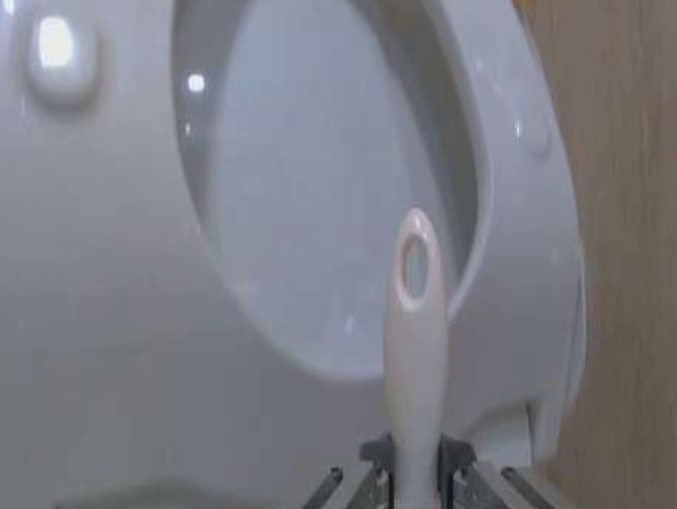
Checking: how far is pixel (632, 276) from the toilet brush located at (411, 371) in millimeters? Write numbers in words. Five hundred forty-one millimetres
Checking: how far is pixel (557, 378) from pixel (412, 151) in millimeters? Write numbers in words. One hundred sixty-nine millimetres
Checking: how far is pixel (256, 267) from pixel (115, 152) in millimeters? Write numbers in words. One hundred fourteen millimetres
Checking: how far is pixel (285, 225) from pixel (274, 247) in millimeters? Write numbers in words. Sixteen millimetres
